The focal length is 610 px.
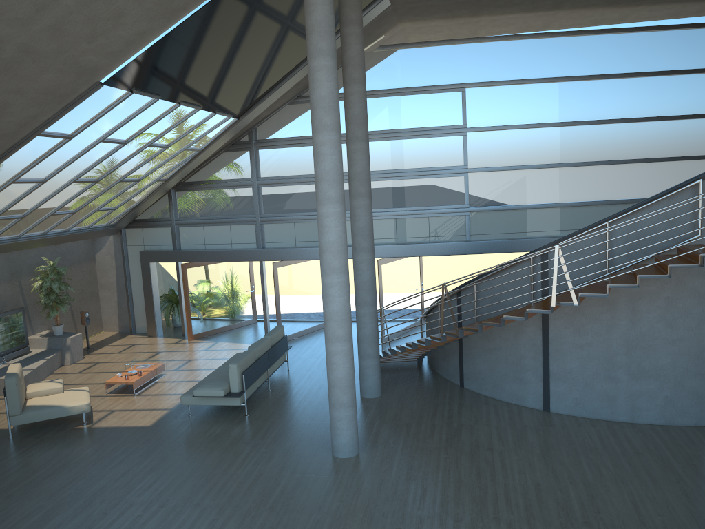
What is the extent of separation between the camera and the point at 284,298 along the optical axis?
48.3ft

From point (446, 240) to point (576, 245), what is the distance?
5208 millimetres

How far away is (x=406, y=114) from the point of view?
45.2 ft

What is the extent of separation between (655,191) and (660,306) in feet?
20.0

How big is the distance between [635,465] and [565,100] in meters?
8.52

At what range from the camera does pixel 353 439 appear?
27.4 ft

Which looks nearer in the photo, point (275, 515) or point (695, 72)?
point (275, 515)

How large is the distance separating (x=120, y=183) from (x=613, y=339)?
388 inches

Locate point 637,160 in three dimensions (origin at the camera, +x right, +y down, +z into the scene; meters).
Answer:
(6.32, -2.32, 13.55)

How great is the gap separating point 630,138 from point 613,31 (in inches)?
91.9

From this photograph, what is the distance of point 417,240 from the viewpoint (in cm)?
1413

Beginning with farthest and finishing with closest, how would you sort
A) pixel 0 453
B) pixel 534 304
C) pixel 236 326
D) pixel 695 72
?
pixel 236 326
pixel 695 72
pixel 0 453
pixel 534 304

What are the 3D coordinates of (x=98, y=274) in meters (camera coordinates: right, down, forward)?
(-7.02, 0.28, 16.84)

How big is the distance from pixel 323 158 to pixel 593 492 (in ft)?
16.9

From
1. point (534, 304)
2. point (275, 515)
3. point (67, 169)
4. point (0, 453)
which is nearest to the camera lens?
point (275, 515)

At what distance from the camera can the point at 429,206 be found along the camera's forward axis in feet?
45.9

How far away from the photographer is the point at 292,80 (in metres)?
12.5

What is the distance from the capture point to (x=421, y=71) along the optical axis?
44.7 feet

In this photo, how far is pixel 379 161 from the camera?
14016 millimetres

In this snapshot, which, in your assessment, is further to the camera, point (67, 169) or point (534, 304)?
point (67, 169)

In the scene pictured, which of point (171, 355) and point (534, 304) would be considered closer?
point (534, 304)

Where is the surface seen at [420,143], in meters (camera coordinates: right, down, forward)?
(1.54, -2.74, 13.82)

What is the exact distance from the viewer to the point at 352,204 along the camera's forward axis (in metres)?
10.2
